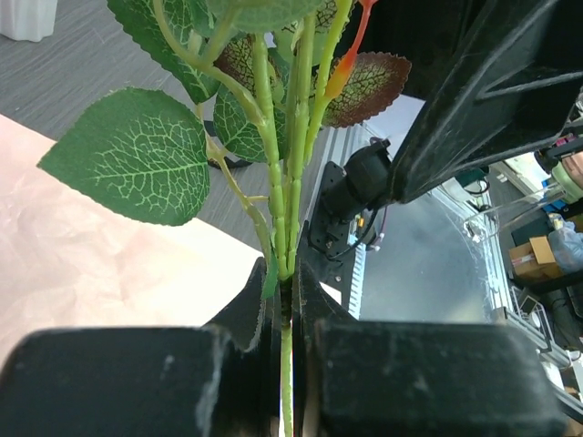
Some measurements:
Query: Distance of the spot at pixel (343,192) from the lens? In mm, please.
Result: Estimated at 561 mm.
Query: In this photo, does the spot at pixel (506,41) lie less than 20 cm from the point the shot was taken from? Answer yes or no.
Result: yes
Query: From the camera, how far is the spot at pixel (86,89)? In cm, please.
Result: About 44.1 cm.
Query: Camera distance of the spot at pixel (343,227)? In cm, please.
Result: The spot at pixel (343,227) sits about 59.2 cm away.
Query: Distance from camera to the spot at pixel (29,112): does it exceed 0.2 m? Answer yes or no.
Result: yes
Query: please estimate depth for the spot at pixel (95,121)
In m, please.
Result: Close to 0.093 m.
